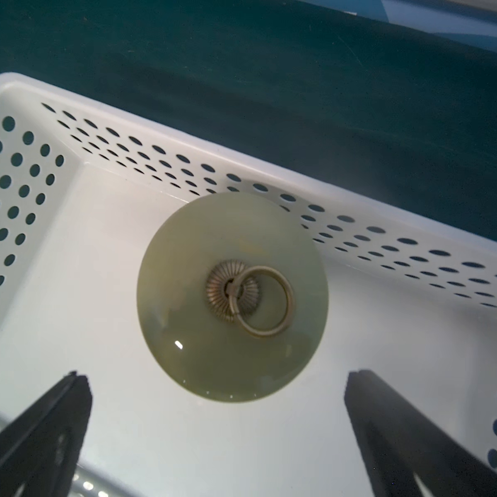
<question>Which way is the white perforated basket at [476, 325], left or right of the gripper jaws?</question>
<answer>Right.</answer>
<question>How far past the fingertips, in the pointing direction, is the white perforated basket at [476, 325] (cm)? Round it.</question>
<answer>8cm.</answer>
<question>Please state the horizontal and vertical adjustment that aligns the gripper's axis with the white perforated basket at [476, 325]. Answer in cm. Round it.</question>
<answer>Right: 17cm, down: 4cm.</answer>
